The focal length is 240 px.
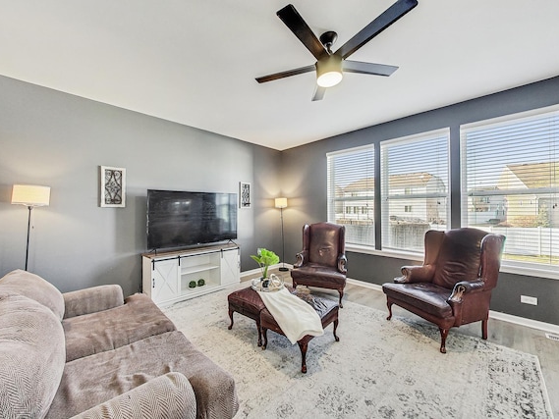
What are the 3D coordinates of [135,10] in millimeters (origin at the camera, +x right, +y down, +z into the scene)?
(-1058, -1459, 1730)

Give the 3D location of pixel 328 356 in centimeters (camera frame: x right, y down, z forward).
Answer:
(44, 134, 223)

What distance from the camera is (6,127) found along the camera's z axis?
252cm

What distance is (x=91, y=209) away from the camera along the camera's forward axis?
10.2ft

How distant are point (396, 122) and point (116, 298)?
4.43 meters

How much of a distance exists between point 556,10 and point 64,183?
4.93 m

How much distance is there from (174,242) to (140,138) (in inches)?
64.1

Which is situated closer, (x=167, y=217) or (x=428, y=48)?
(x=428, y=48)

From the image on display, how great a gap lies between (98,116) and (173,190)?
4.41 feet

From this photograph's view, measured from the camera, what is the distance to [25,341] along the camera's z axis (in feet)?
3.33

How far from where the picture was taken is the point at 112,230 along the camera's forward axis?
3.27m

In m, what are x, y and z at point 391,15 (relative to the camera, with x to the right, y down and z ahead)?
(0.69, -1.20, 1.52)

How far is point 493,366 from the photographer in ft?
7.02

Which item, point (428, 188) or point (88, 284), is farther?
point (428, 188)

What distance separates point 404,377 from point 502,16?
2.90m

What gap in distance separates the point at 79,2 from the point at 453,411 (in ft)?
12.6

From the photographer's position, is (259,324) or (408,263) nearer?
(259,324)

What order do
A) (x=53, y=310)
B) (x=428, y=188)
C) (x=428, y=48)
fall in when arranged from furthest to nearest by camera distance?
1. (x=428, y=188)
2. (x=428, y=48)
3. (x=53, y=310)

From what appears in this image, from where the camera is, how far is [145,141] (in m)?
3.57

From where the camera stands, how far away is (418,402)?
174 centimetres

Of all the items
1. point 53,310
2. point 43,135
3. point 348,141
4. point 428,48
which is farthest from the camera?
point 348,141

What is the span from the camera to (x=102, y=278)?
318cm

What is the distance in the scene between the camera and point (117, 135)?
130 inches
